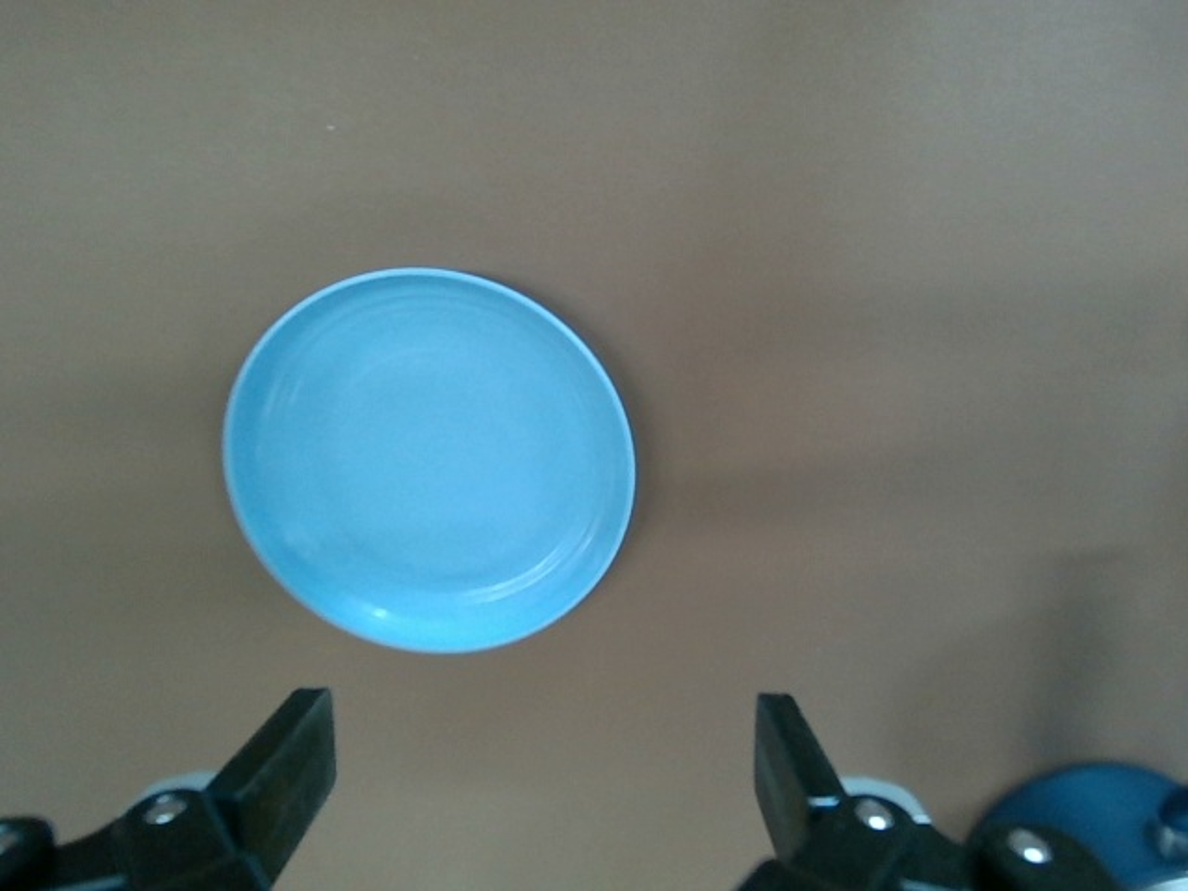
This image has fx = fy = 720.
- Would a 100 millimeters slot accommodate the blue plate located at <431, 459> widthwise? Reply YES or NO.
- NO
